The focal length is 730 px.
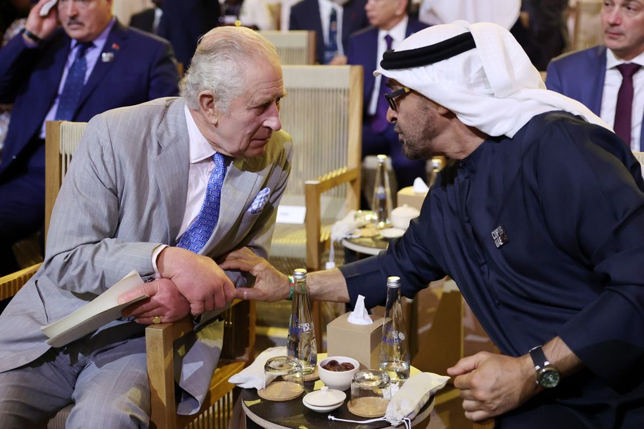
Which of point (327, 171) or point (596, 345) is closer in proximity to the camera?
point (596, 345)

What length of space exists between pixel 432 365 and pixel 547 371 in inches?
68.8

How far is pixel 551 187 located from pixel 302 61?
3915mm

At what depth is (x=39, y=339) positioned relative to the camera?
2.00m

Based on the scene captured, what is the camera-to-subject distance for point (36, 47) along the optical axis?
371cm

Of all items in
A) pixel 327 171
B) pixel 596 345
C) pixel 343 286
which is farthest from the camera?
pixel 327 171

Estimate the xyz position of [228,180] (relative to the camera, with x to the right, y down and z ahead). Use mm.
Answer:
(-277, -99, 2158)

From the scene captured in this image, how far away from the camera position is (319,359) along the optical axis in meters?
2.08

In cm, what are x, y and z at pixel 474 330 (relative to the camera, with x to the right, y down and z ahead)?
(67, 51, 322)

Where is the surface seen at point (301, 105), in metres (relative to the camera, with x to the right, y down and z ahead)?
(-0.11, -0.58, 3.89)

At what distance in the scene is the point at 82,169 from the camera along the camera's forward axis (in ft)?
6.55

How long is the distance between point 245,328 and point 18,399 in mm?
736

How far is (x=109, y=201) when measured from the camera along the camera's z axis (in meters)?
1.99

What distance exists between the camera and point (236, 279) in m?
2.18

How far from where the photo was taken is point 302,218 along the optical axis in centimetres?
378

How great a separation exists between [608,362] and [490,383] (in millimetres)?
248

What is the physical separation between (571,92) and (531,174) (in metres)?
2.21

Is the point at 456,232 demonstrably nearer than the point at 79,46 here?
Yes

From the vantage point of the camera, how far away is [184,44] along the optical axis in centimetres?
577

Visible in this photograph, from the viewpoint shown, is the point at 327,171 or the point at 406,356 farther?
the point at 327,171

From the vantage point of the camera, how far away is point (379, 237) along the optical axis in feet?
10.2

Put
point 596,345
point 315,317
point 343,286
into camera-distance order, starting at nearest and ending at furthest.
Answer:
point 596,345 < point 343,286 < point 315,317

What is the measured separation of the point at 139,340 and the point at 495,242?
102cm
